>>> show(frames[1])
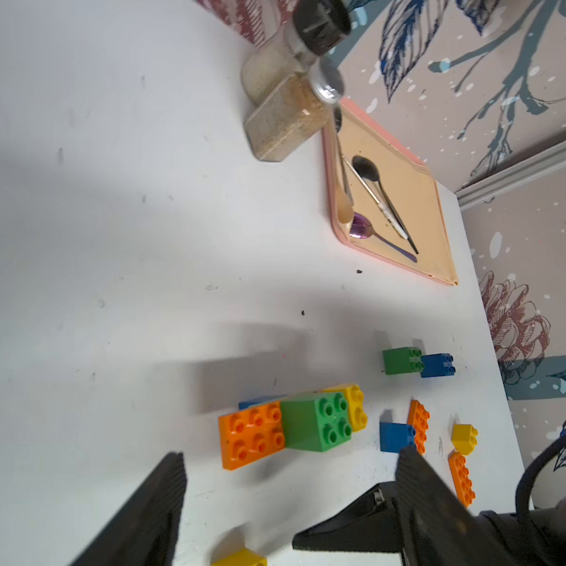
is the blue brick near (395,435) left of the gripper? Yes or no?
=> no
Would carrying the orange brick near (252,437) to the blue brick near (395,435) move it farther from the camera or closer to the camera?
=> farther
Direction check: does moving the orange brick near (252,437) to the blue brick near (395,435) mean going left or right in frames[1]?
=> right
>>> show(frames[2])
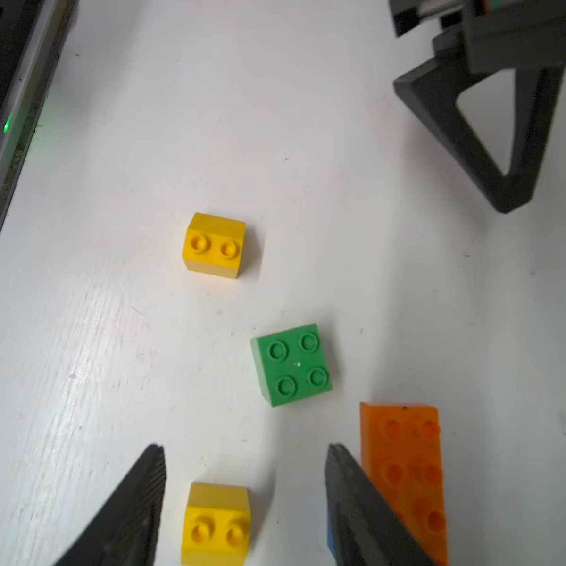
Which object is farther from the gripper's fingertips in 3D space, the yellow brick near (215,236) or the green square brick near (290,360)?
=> the yellow brick
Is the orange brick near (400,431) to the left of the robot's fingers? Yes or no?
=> no
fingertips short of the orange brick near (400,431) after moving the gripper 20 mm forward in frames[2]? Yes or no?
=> yes
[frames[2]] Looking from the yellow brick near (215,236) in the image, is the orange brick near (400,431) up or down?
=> down
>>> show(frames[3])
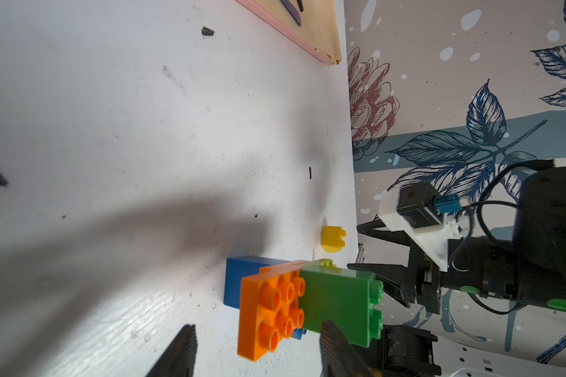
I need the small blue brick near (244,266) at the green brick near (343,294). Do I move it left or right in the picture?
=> right
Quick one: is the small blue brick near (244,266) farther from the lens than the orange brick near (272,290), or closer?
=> farther
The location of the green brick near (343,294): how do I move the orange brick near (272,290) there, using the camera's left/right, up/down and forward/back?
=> right 39 mm, down 10 mm, forward 21 mm
